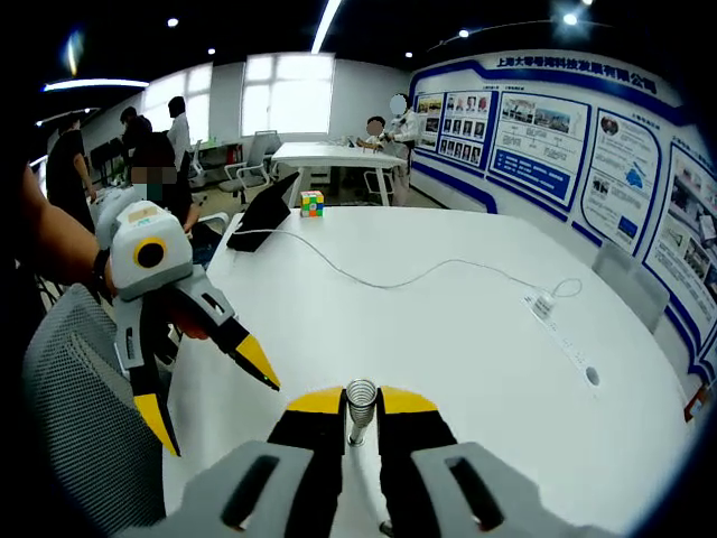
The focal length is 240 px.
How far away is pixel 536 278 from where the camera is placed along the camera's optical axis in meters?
0.458

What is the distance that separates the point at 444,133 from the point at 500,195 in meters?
1.454

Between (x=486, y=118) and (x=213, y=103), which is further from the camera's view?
(x=213, y=103)

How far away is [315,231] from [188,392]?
1.383 ft

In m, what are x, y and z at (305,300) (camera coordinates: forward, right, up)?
(0.333, -0.083, -0.035)

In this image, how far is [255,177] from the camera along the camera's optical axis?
86.52 inches

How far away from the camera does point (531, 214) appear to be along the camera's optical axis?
1841 millimetres

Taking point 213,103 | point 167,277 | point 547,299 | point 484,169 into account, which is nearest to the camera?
point 167,277

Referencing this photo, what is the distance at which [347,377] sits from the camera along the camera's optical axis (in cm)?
24.0

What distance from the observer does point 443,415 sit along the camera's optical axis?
0.205m

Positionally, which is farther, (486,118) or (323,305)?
(486,118)

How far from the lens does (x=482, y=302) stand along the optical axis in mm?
369

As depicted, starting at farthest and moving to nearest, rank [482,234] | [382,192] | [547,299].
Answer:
[382,192] → [482,234] → [547,299]

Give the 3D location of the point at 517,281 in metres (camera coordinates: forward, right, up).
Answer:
(0.434, 0.334, -0.011)

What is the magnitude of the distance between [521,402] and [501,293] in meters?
0.233

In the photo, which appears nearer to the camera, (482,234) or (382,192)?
(482,234)

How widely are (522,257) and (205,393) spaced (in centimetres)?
73.1

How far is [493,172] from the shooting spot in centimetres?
221.8

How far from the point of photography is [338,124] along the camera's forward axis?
3.655 m

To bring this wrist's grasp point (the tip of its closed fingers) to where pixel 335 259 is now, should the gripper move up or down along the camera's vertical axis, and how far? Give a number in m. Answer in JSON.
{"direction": "up", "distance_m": 0.093}

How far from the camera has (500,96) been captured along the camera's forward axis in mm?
1746

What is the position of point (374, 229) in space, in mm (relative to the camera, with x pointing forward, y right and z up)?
(561, 29, 114)

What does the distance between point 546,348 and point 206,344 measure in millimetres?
494

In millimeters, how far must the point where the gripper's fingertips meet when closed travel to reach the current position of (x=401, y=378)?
133

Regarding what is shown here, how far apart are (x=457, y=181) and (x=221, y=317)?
334.6 cm

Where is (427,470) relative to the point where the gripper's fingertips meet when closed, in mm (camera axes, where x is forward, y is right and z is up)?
(-82, 12, 12)

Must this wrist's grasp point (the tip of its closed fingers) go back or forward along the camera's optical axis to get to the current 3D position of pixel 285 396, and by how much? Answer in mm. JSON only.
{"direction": "forward", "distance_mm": 85}
